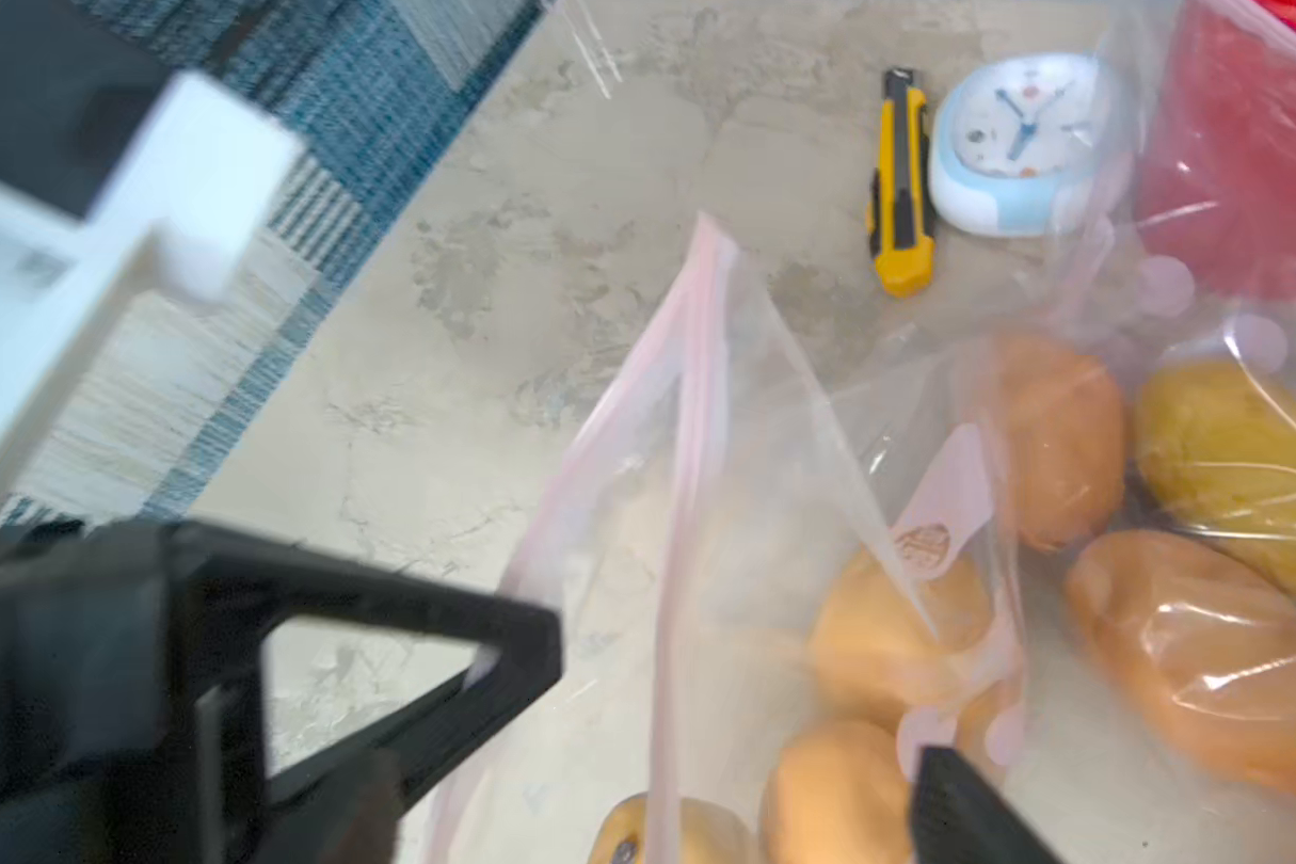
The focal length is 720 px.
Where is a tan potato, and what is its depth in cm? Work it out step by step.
Pixel: (1244, 684)
Opposite edges: (1162, 737), (1282, 595)
Size in the image = √((1282 − 1162)² + (737 − 595)²) = 186 px
True size ≈ 5.7 cm
Distance from the camera = focal length × true size / size in the image = 720 × 5.7 / 186 = 22.1 cm
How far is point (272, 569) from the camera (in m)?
0.121
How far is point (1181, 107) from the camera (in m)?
0.285
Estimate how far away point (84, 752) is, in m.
0.088
